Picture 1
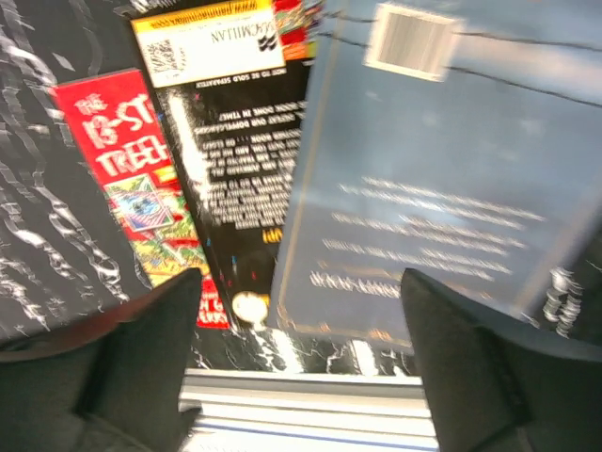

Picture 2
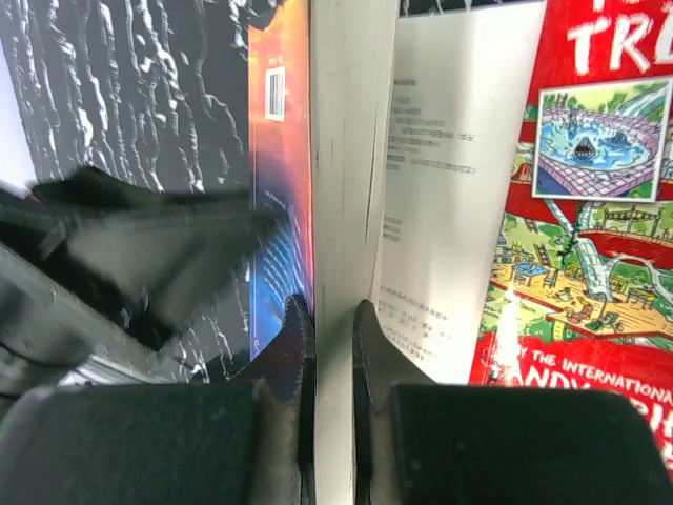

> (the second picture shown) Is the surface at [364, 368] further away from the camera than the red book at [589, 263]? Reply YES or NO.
NO.
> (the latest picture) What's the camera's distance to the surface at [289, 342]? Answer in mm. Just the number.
101
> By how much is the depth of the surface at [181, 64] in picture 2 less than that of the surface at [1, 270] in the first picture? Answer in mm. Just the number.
57
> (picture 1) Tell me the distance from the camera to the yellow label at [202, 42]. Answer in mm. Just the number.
168
